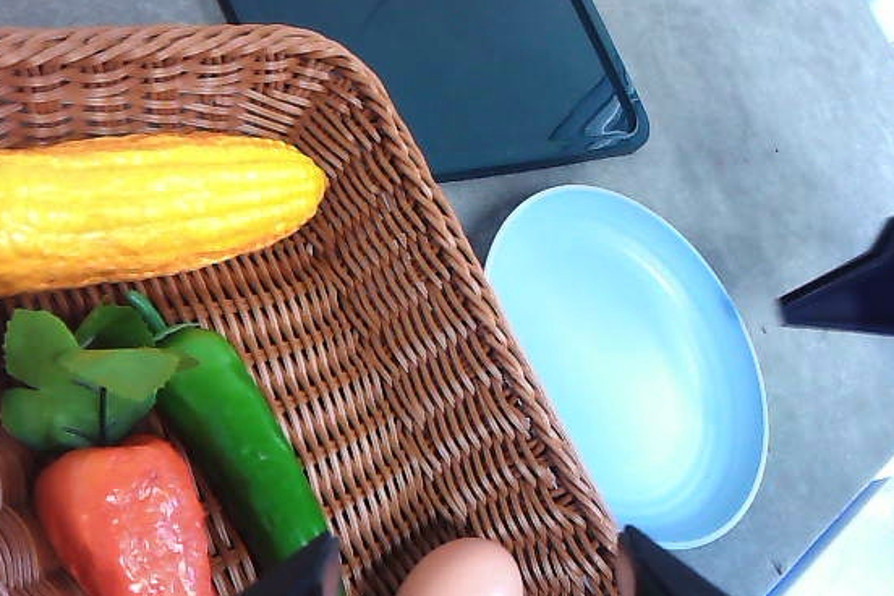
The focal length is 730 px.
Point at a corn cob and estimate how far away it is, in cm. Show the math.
Location: (128, 209)
Endpoints: (130, 135), (145, 279)
Apparent size = √((145 - 130)² + (279 - 135)²) = 145 px
Actual size ≈ 4.6 cm
Depth = focal length × actual size / apparent size = 730 × 4.6 / 145 = 23.2 cm
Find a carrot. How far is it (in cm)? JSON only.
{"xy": [128, 541], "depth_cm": 20.5}
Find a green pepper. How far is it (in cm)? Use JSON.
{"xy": [243, 444], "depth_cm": 24.0}
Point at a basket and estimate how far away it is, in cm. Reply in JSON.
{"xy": [438, 259], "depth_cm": 29.5}
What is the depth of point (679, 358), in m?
0.45
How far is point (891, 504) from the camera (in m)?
0.53
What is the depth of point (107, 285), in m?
0.26
